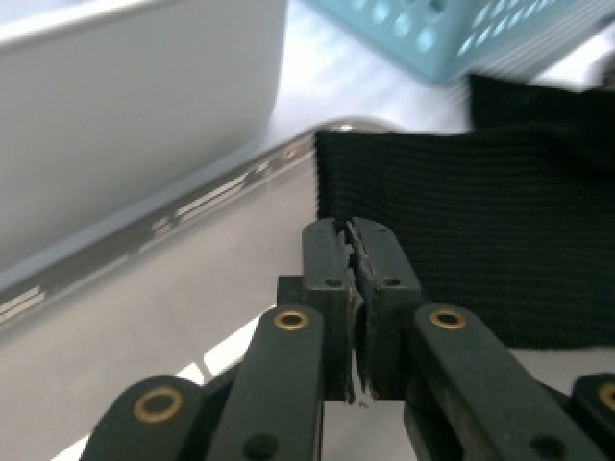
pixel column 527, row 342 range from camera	11.3 cm
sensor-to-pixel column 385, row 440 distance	12.4 cm
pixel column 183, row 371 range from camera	12.9 cm
